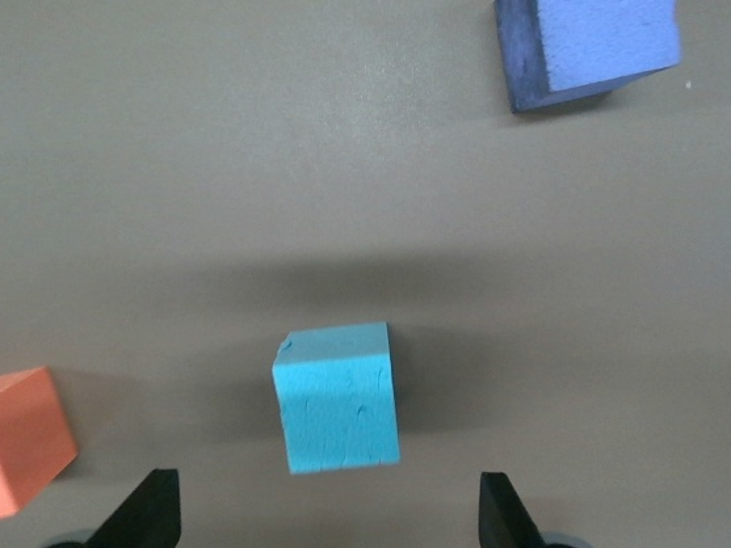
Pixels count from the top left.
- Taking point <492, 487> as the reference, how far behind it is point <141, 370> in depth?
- 17.1 cm
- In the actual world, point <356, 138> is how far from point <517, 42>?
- 9.5 cm
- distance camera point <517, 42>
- 25.4 cm
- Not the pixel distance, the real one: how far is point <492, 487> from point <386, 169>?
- 19.3 cm
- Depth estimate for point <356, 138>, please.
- 28.6 cm
